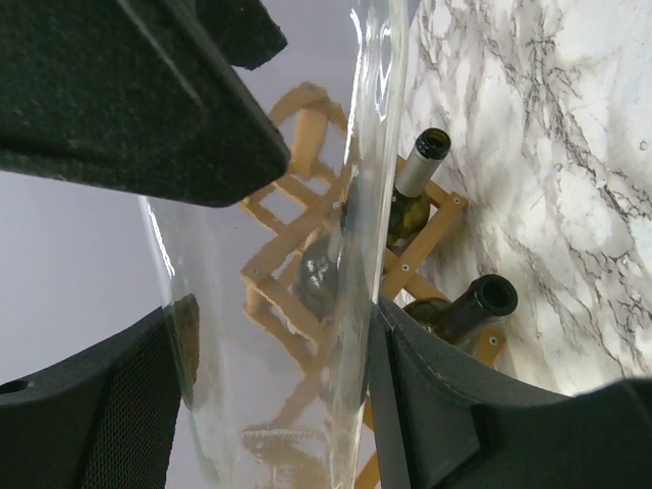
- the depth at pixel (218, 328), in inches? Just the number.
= 4.5
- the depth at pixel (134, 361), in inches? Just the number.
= 3.6
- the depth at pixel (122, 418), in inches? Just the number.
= 3.2
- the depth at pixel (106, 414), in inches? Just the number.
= 2.9
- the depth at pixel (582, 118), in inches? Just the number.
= 12.9
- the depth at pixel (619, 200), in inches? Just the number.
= 11.6
